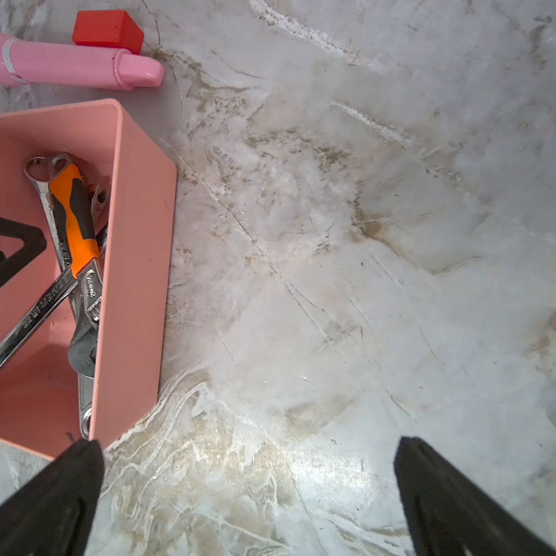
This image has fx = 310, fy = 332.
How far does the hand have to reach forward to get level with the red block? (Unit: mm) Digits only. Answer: 288
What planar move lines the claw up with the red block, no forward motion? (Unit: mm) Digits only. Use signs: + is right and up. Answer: (-138, 151)
